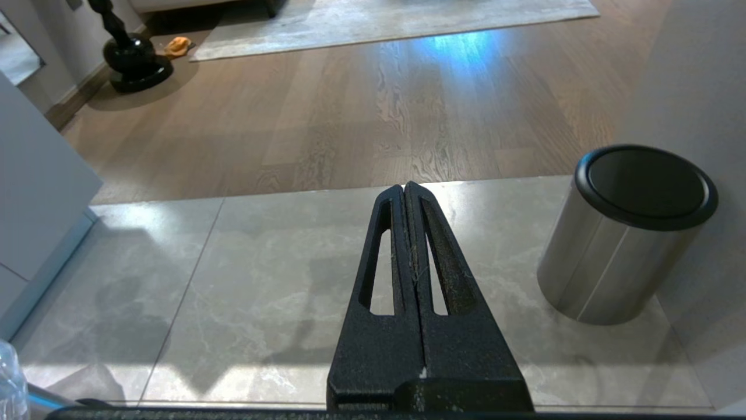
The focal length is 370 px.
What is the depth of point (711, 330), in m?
0.643
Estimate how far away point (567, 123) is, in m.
1.173
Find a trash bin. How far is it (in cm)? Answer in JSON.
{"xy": [641, 203], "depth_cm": 58.5}
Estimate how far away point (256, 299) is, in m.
0.883
